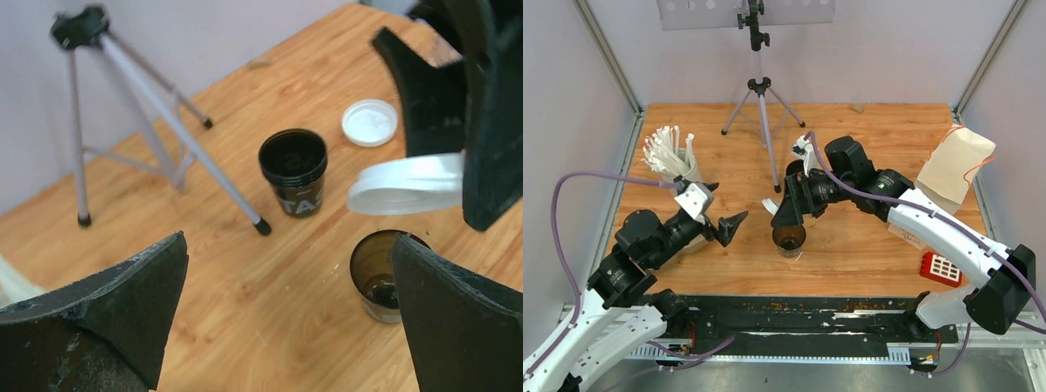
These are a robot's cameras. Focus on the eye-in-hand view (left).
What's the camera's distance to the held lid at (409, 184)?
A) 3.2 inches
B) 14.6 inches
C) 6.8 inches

C

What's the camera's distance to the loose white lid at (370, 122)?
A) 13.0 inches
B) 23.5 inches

B

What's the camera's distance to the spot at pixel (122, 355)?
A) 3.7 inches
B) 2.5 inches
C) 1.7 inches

A

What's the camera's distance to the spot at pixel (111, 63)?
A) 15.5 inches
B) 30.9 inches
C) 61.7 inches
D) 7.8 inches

A

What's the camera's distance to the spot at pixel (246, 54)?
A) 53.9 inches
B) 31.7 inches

B

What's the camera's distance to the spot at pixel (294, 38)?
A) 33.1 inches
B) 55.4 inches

A

